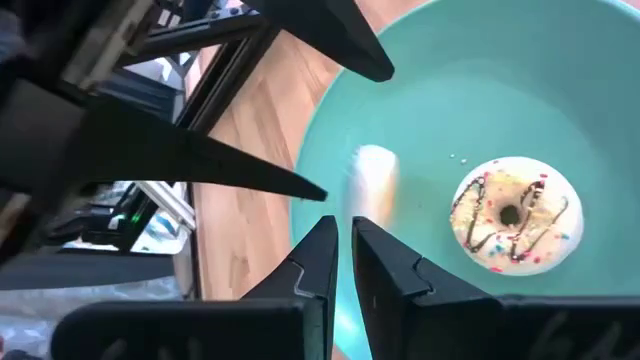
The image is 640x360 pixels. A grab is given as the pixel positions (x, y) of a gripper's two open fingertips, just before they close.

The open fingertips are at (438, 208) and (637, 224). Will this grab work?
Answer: Yes

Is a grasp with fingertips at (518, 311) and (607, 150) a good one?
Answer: No

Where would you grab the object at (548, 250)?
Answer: [[484, 292], [549, 140]]

